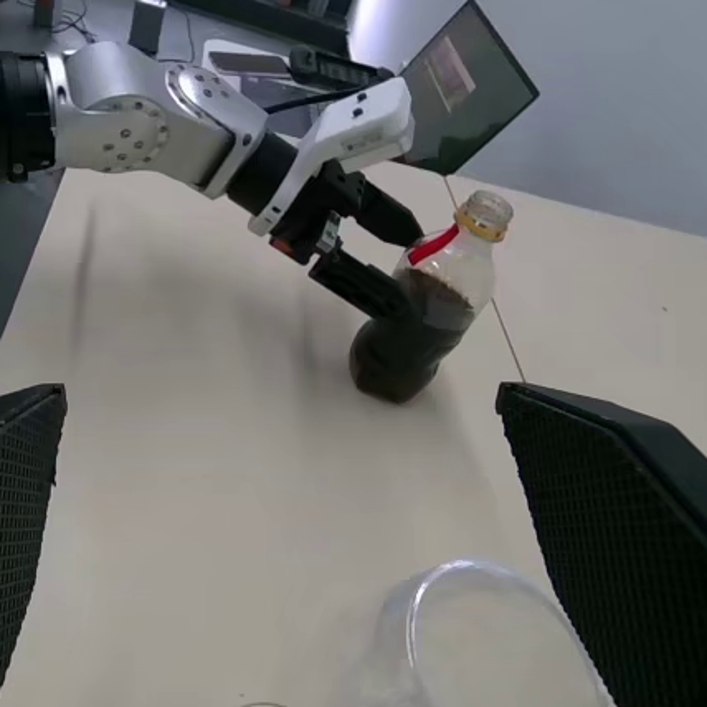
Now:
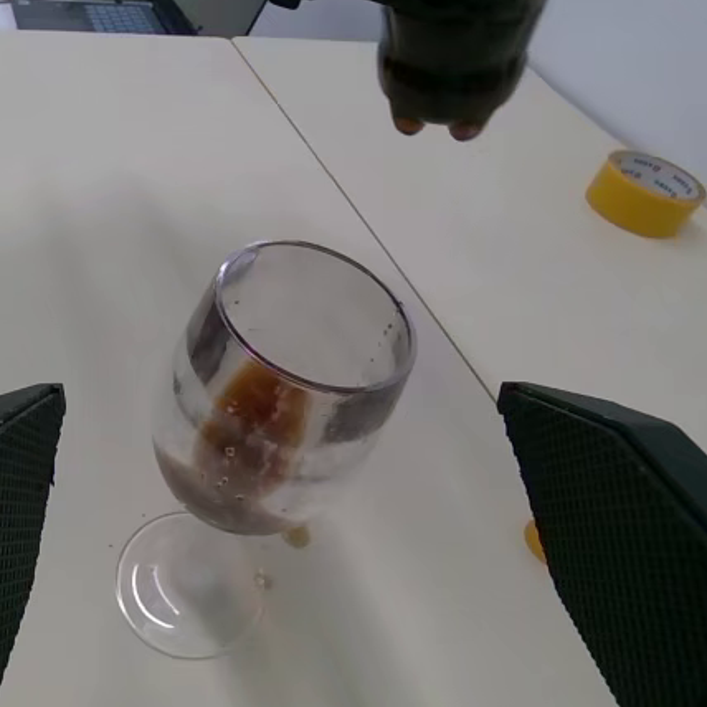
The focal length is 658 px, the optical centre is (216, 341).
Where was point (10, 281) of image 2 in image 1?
[192, 374]
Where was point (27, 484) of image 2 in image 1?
on the gripper
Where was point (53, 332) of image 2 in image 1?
[220, 439]
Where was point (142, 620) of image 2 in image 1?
out of view
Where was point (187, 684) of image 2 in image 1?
out of view
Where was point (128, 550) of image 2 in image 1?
[239, 693]
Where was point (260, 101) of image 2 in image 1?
hidden
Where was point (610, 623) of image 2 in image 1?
on the gripper
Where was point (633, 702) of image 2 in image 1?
on the gripper
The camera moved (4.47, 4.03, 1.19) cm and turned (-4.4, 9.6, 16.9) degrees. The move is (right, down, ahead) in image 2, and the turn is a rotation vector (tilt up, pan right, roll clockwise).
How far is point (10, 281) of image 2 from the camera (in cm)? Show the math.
In image 1: (192, 374)
Lens distortion: small
Without the rotation = (192, 374) rotated by (4.4, -9.6, -16.9) degrees = (85, 346)
Parallax in x = 85 - 10 = 75 px
Pixels from centre = 85 - 216 = -131 px
Depth = (focal length * move right - pixels from centre * move ahead) / parallax = (658 * 4.47 - (-131) * 1.19) / 75 = (2941.26 - (-155.89)) / 75 = 3097.15 / 75 = 41.3 cm
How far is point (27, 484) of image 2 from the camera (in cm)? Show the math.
In image 1: it moves with the camera, so can't triangulate
Depth: about 8.5 cm
